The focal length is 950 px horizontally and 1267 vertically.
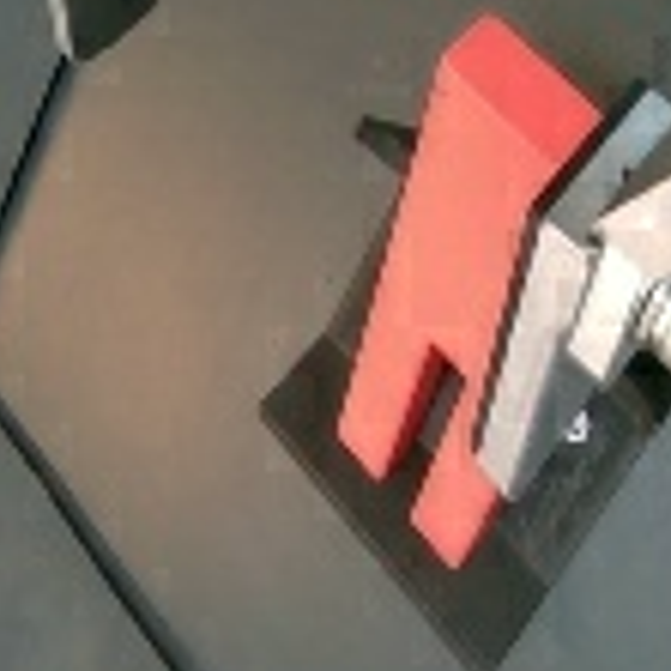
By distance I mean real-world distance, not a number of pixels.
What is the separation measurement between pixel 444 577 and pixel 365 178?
127 millimetres

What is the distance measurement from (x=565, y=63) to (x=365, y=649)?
0.20 meters

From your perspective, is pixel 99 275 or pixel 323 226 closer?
pixel 323 226

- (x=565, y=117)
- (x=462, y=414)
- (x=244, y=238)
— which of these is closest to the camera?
(x=565, y=117)

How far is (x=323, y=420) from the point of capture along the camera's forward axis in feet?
1.27

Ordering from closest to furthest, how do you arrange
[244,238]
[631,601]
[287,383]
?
1. [631,601]
2. [287,383]
3. [244,238]

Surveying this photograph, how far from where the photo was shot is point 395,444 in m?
0.36

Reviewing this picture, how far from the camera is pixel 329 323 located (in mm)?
403

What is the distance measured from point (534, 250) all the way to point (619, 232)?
1.1cm

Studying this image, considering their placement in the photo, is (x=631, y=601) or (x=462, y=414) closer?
(x=462, y=414)

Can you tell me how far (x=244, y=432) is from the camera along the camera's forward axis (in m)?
0.43

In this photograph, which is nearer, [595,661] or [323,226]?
[595,661]

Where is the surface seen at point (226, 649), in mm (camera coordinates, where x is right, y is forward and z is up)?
(-52, 442, -112)

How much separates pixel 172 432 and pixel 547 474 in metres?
0.18

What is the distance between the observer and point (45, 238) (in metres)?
0.47

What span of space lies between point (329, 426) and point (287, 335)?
0.155 ft

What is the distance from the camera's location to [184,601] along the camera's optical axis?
0.45m

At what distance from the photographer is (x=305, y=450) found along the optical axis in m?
0.38

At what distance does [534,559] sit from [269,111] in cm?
18.0

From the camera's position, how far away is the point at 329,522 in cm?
41.5

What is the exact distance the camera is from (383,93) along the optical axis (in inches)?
15.49

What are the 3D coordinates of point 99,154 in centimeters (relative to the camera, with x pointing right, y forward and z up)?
(-11.5, 45.3, 6.6)

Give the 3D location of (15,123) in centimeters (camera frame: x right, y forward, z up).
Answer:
(-15.9, 45.8, 7.9)
